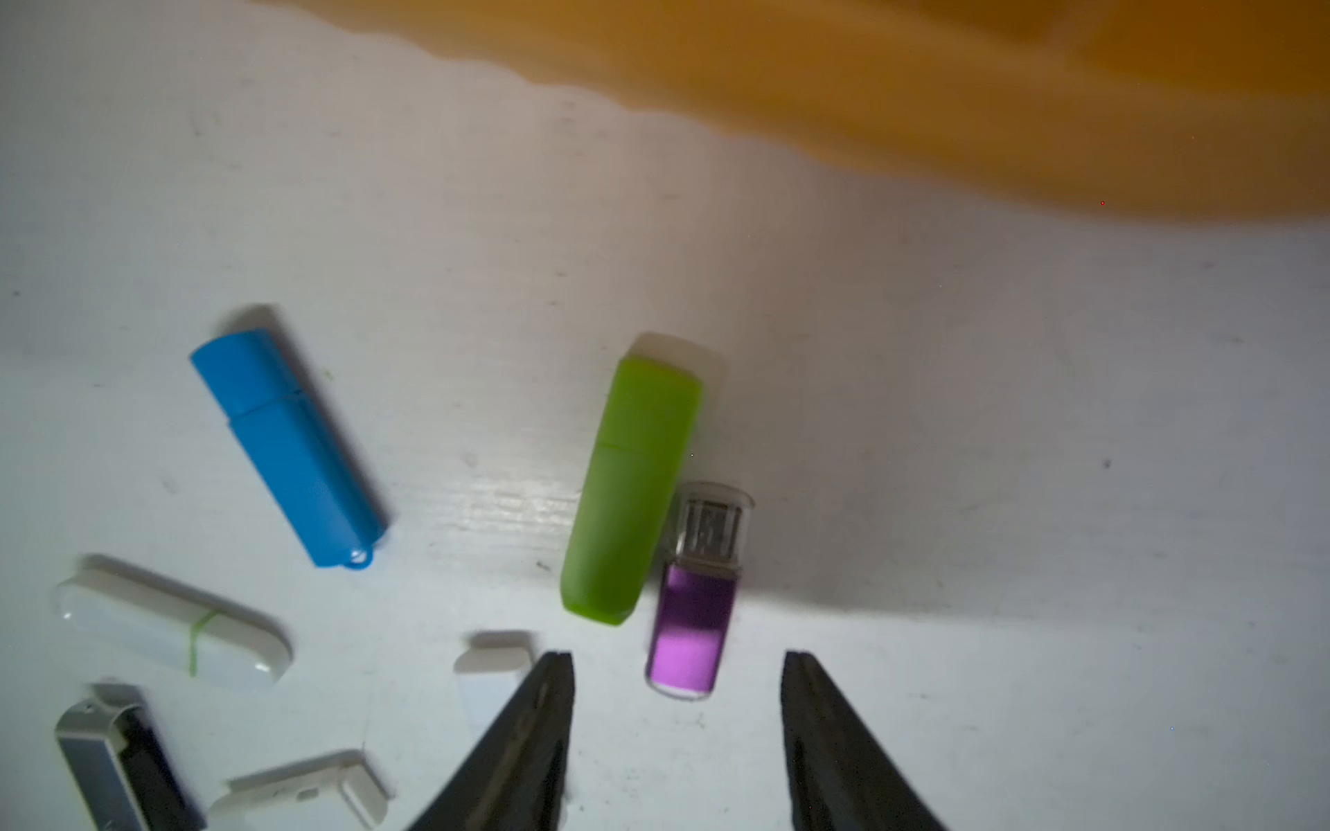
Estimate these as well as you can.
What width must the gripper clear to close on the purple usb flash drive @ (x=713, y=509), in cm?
1.6cm.
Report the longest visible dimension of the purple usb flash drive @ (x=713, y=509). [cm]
5.1cm.
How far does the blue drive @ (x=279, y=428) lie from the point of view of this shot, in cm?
9.9cm.
